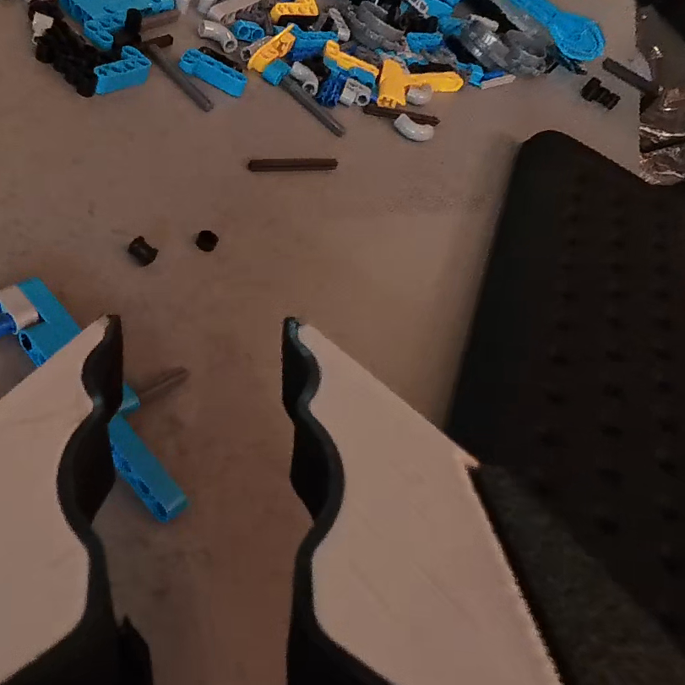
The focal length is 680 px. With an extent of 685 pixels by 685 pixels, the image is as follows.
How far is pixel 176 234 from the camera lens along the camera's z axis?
0.252 m

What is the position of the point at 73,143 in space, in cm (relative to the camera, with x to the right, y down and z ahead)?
(-10.7, -7.8, 25.5)

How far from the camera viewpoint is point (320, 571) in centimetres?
7.7

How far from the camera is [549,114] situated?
0.485 m

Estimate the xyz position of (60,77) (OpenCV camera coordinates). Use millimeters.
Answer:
(-121, -112, 276)

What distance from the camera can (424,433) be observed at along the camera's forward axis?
0.104 metres

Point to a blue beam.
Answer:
(53,325)

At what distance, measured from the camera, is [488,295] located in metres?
0.309

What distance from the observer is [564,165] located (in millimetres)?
395

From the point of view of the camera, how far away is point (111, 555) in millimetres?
166

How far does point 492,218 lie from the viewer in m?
0.368
